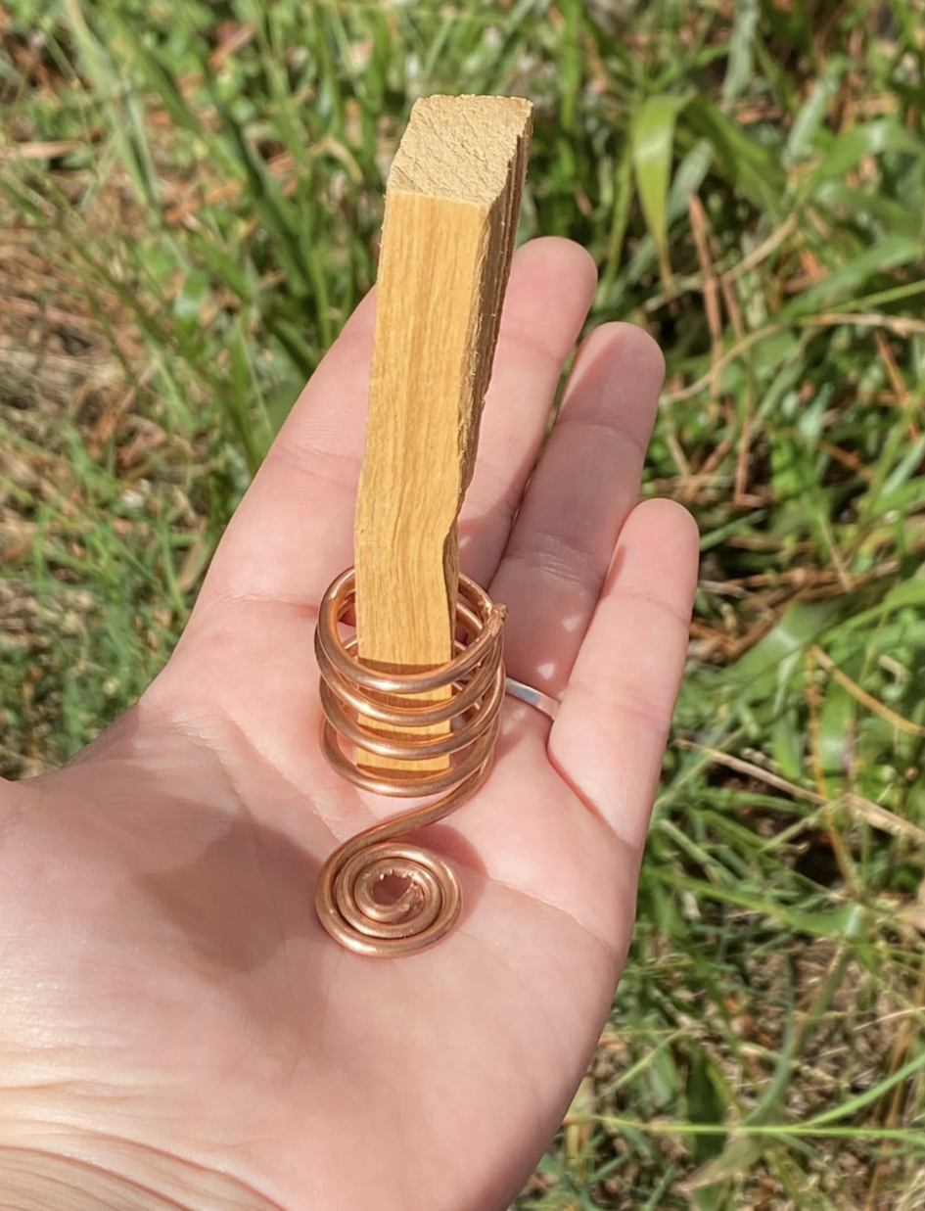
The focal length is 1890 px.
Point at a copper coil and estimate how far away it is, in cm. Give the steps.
Position in the image: (409, 746)
Edge pixels: (381, 954), (460, 576)
Apparent span = √((460 - 381)² + (954 - 576)²) = 386 px
Physical span ≈ 5.8 cm
Depth = focal length · physical span / apparent span = 1890 · 5.8 / 386 = 28.4 cm
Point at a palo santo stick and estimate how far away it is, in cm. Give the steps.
Position in the image: (433, 368)
Edge pixels: (379, 766), (466, 97)
Apparent span = √((466 - 379)² + (766 - 97)²) = 675 px
Physical span ≈ 8.8 cm
Depth = focal length · physical span / apparent span = 1890 · 8.8 / 675 = 24.6 cm
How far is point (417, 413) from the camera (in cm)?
25.3
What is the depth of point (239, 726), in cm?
29.5
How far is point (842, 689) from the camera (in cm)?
34.8
